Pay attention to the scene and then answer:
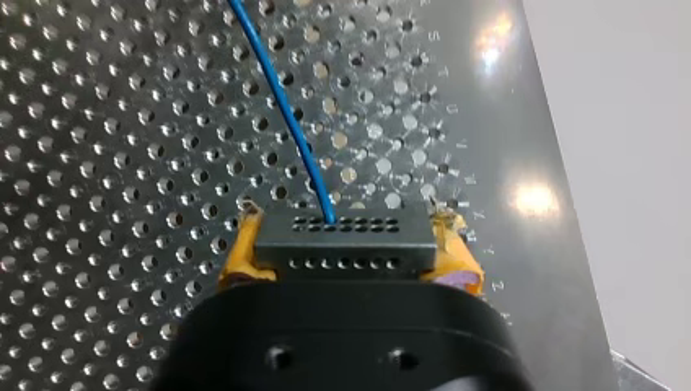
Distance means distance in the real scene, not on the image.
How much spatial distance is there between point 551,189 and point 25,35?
0.312 metres

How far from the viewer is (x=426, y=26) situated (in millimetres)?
276

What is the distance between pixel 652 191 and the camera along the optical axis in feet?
0.933

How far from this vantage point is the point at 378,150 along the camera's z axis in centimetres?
27.8

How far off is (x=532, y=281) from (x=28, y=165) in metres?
0.295

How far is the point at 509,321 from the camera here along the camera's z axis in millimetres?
281

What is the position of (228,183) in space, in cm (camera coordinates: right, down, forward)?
(-6.8, -1.5, 28.0)

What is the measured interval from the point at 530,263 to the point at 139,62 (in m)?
0.249

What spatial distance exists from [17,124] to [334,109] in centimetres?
18.2

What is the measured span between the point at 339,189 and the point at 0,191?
19.5 centimetres

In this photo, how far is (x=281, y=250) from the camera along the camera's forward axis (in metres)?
0.112

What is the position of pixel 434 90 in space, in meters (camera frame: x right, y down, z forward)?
(0.049, -0.067, 0.276)

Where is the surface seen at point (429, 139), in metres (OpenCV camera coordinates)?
(0.046, -0.040, 0.277)

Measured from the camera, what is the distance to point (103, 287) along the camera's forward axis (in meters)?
0.284

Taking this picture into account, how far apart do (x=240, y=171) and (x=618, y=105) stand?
8.70 inches

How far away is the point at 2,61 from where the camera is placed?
0.917ft

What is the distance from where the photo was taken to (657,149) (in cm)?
28.4

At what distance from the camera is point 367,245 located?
0.111 m
